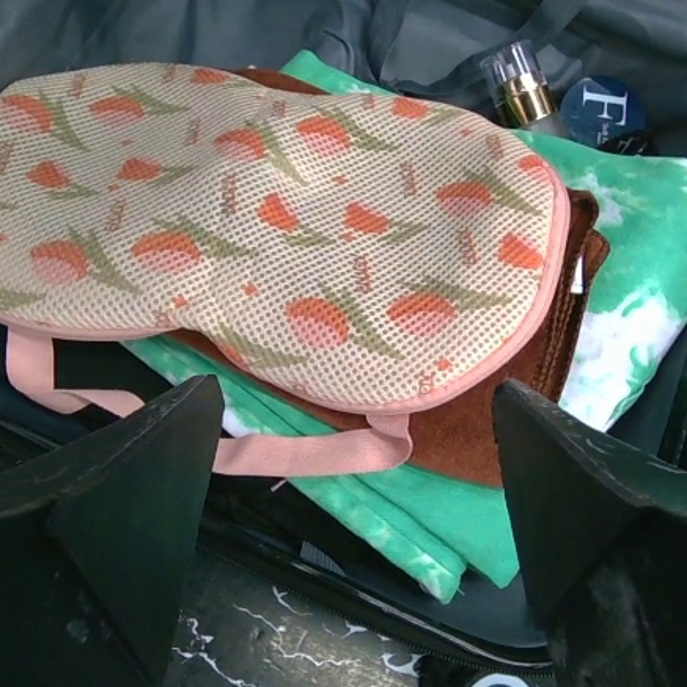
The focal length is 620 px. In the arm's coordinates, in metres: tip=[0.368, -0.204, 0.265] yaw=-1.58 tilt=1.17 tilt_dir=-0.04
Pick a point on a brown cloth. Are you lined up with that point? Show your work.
Brown cloth: pixel (451, 434)
Spot straight below the gripper: (331, 447)
Offset right in the picture ≈ 0.055 m
Offset up in the picture ≈ 0.007 m
Picture right, in the arm's axes = (cos(yaw), sin(yaw)) = (cos(-1.58), sin(-1.58)) = (-0.009, -1.000)
Picture up, in the arm's axes = (-sin(yaw), cos(yaw)) = (1.000, -0.009)
Move = offset right × picture right + offset up × picture up = 0.055 × (-0.009, -1.000) + 0.007 × (1.000, -0.009) = (0.007, -0.055) m
New position = tip + move = (0.368, -0.204) + (0.007, -0.055) = (0.375, -0.259) m
Distance to move = √(0.007² + (-0.055)²) = 0.055 m
Lined up (within 0.02 m)? 0.055 ≥ 0.02, so no
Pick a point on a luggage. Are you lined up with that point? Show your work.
Luggage: pixel (403, 11)
Spot straight below the gripper: (331, 447)
Offset right in the picture ≈ 0.042 m
Offset up in the picture ≈ 0.298 m
Picture right, in the arm's axes = (cos(yaw), sin(yaw)) = (cos(-1.58), sin(-1.58)) = (-0.009, -1.000)
Picture up, in the arm's axes = (-sin(yaw), cos(yaw)) = (1.000, -0.009)
Move = offset right × picture right + offset up × picture up = 0.042 × (-0.009, -1.000) + 0.298 × (1.000, -0.009) = (0.298, -0.045) m
New position = tip + move = (0.368, -0.204) + (0.298, -0.045) = (0.666, -0.249) m
Distance to move = √(0.298² + (-0.045)²) = 0.301 m
Lined up (within 0.02 m)? 0.301 ≥ 0.02, so no
